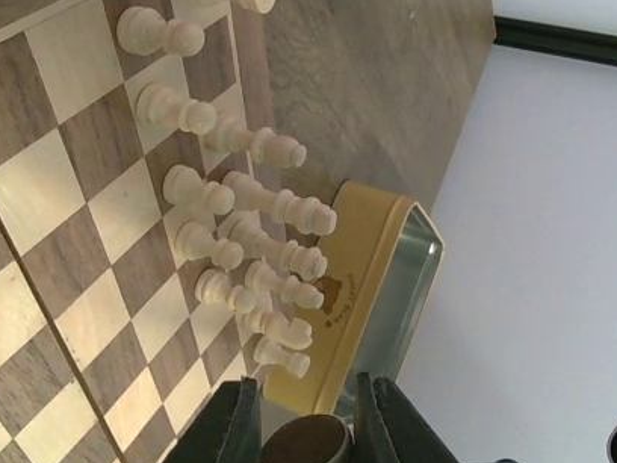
> Which of the two, point 286,59 or point 584,357, is further from the camera?
point 584,357
> From the camera's viewpoint, is point 412,454 closer in than point 452,386? Answer yes or no.
yes
> How far does point 489,398 lie from the point of view of this shot?
733 millimeters
> Give me the range from the camera to point 578,363.
711 millimeters
> Looking at this photo, what's the depth of point 197,438?
72 millimeters
> Between point 197,438 and point 584,357, what's the distance?
734 millimeters
